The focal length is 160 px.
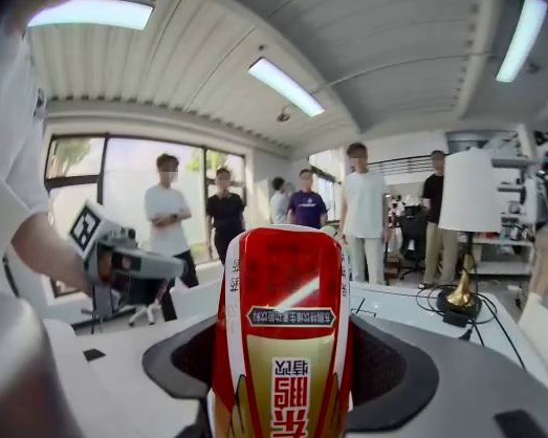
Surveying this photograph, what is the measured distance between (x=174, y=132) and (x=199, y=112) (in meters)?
0.533

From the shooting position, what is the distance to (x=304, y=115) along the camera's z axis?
8.955ft

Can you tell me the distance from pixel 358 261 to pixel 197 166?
10.266 feet

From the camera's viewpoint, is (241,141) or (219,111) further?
(241,141)

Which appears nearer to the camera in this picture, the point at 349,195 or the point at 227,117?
the point at 349,195

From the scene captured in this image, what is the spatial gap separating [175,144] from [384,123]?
3.964m

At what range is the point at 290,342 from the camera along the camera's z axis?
68 millimetres

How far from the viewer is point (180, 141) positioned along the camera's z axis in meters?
2.663

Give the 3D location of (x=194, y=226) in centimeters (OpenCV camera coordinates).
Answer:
(-149.9, 12.4, 283.8)

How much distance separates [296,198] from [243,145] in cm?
192.7

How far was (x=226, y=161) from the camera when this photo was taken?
3.365 m

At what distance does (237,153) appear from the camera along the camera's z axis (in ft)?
11.564

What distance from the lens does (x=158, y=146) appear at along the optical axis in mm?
2411

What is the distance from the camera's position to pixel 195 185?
2.892 meters

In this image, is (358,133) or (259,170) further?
(259,170)

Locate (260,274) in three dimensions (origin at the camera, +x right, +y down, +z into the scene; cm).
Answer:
(-0.7, 2.7, 7.6)

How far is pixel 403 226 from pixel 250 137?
11.019 ft

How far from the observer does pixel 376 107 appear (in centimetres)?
218.3

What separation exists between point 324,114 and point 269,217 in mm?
2222

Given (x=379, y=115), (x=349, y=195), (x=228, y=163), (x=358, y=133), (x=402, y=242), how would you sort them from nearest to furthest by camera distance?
(x=349, y=195), (x=402, y=242), (x=379, y=115), (x=358, y=133), (x=228, y=163)

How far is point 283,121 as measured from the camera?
2.241 meters

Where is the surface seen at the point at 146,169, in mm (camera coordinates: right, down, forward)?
(-2146, -884, 2277)

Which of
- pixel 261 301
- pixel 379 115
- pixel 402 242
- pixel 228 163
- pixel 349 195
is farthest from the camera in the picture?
pixel 228 163
